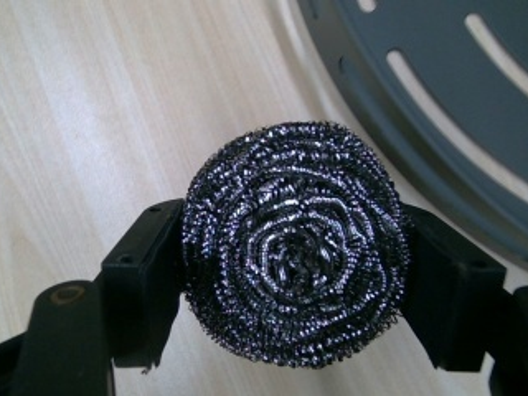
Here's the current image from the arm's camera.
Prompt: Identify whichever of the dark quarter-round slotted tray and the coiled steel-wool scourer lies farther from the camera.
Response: The dark quarter-round slotted tray.

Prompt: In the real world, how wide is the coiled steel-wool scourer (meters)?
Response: 0.044 m.

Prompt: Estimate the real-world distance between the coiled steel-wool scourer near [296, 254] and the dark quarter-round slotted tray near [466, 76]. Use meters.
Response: 0.149 m.

